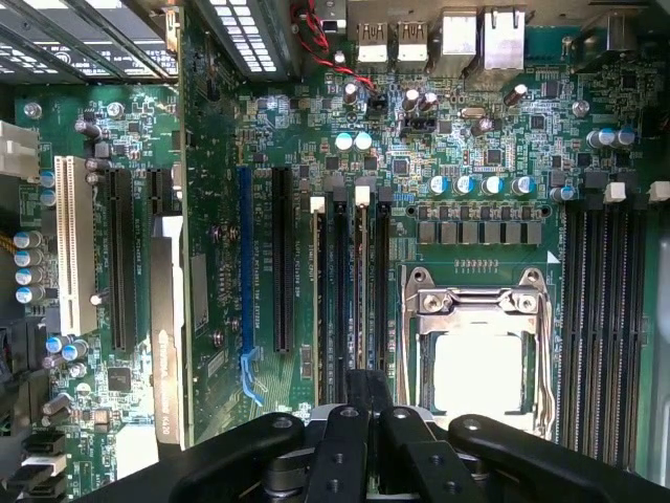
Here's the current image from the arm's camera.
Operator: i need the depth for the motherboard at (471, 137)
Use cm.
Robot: I'd say 20.1 cm.
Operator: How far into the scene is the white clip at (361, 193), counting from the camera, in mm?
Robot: Looks like 186 mm.
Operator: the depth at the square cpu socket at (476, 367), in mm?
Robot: Estimated at 201 mm.
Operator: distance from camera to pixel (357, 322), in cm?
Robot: 20.5 cm from the camera.
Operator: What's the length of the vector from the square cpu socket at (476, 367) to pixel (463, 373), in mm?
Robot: Close to 7 mm.
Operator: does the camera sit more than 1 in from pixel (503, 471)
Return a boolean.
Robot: true
